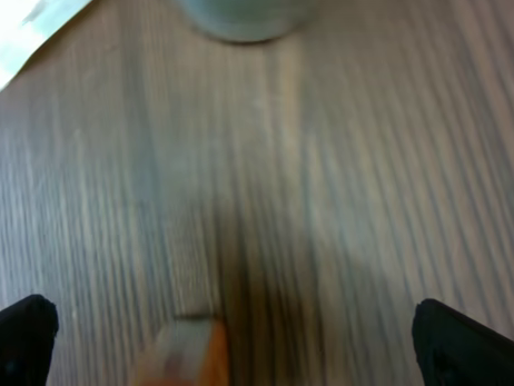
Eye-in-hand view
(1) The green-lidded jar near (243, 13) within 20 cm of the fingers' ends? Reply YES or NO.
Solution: YES
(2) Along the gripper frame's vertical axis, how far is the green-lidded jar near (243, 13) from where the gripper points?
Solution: up by 7.3 cm
